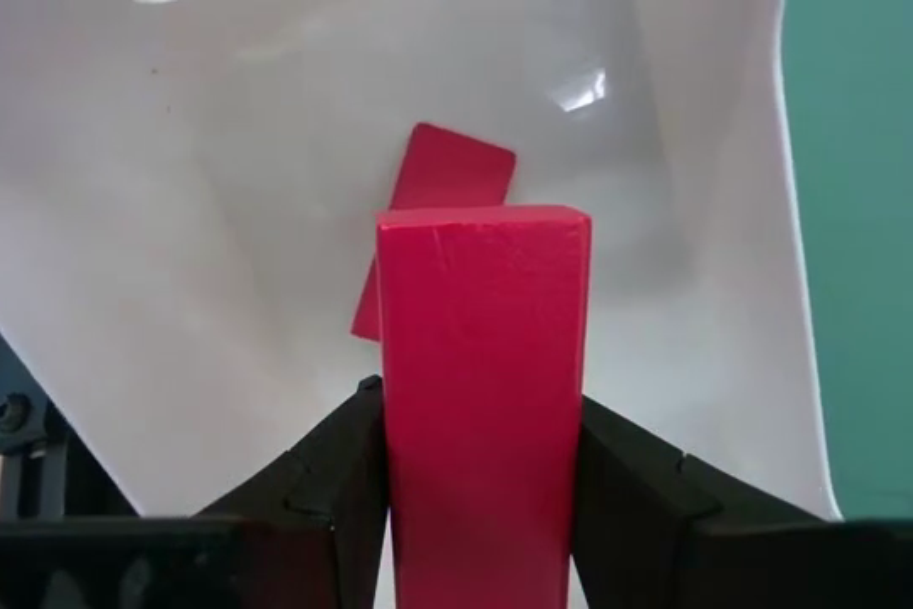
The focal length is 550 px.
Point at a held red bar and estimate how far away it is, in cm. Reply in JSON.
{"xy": [484, 373], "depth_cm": 7.9}
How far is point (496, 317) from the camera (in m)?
0.076
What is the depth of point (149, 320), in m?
0.122
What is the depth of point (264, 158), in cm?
15.7
